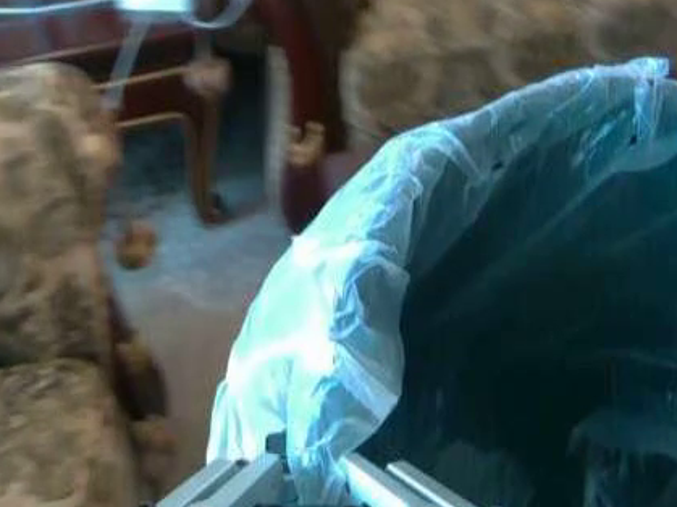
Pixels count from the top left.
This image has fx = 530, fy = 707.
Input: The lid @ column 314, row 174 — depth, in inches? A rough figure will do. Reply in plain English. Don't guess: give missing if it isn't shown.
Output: missing
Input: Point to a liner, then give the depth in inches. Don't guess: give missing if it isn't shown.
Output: column 317, row 347, 7in
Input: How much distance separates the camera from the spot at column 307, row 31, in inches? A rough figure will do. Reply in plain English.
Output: The camera is 48in from the spot at column 307, row 31.
